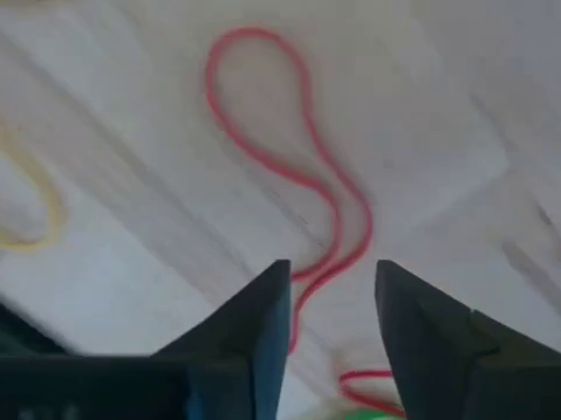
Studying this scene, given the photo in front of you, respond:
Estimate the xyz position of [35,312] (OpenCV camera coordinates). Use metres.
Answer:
(-0.101, 0.043, 0.160)

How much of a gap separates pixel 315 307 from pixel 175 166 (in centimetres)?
7.4

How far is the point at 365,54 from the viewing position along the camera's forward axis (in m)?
0.107

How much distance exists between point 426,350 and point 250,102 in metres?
0.084

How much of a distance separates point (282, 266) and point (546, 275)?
0.352 feet

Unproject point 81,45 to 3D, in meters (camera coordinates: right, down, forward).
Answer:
(-0.058, -0.048, 0.112)

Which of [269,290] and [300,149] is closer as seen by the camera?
[269,290]

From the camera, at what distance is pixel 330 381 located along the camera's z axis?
6.53 inches

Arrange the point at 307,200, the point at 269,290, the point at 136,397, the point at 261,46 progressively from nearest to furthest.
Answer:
the point at 136,397 → the point at 269,290 → the point at 261,46 → the point at 307,200

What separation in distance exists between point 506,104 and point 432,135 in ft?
0.074

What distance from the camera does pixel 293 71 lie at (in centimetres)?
11.1

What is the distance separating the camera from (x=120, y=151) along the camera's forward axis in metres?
0.126

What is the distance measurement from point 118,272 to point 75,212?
0.027 metres

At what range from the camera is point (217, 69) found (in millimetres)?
112

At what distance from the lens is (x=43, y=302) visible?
0.157 metres

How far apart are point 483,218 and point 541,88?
0.044 m

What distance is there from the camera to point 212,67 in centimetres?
11.2

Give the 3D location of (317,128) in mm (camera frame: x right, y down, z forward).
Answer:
(12, -25, 118)

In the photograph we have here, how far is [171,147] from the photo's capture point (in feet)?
0.407

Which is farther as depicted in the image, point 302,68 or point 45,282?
point 45,282

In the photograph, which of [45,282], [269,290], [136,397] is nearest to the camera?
[136,397]

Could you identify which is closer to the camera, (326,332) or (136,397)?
(136,397)

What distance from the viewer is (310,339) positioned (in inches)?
6.14
